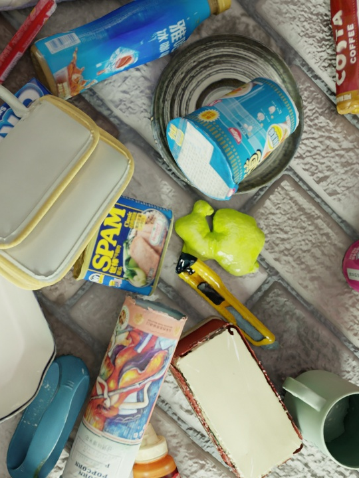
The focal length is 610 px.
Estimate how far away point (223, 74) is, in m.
0.67
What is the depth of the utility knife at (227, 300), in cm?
68.8
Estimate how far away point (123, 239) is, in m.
0.62
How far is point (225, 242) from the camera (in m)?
0.67
